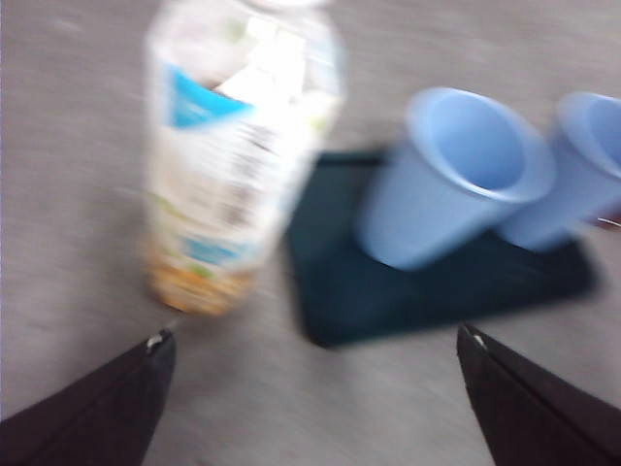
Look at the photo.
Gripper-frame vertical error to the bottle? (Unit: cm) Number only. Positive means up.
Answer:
6.8
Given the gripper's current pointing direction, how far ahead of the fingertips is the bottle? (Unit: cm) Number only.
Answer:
4.0
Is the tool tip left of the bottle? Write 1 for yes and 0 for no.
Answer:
0
